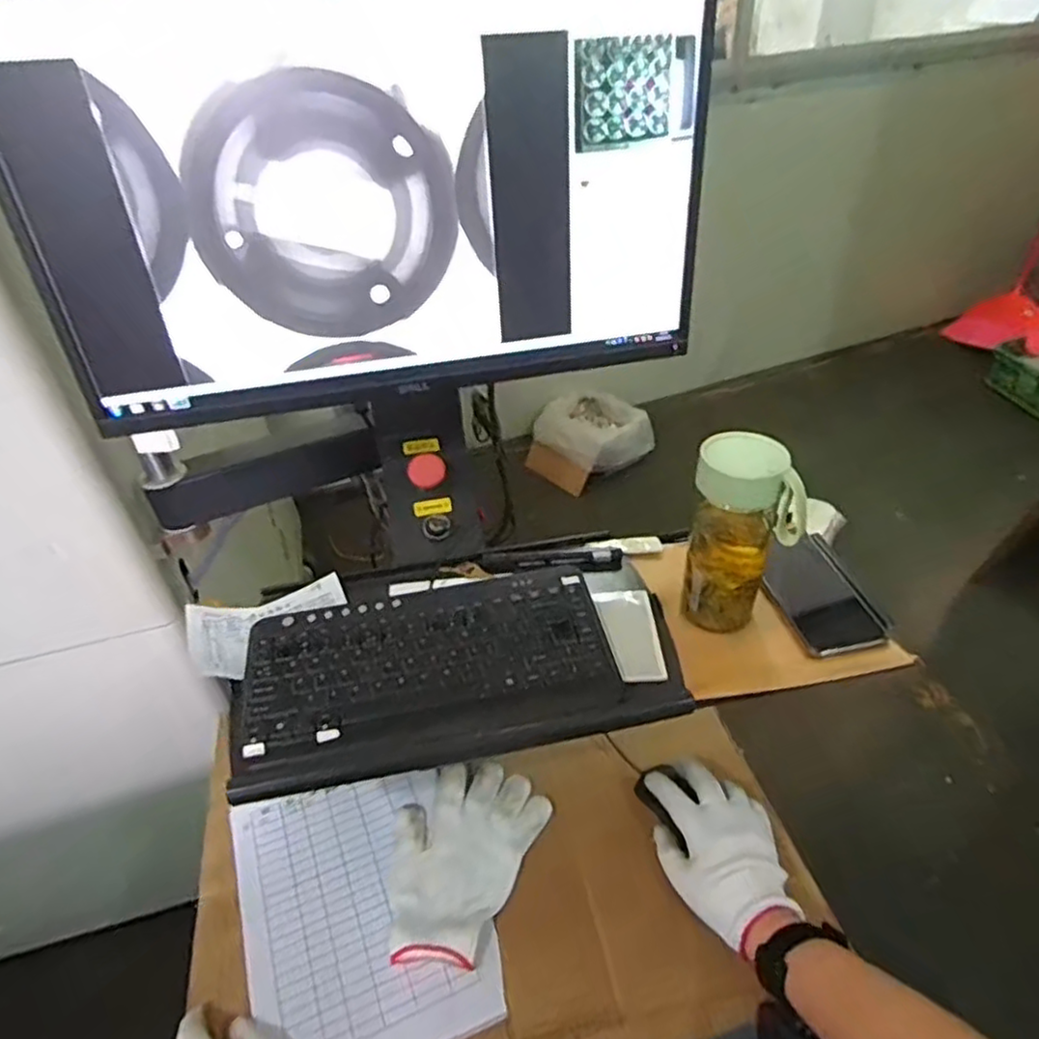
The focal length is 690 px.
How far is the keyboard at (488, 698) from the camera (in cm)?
61.8
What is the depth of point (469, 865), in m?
0.66
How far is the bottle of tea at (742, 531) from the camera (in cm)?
60.8
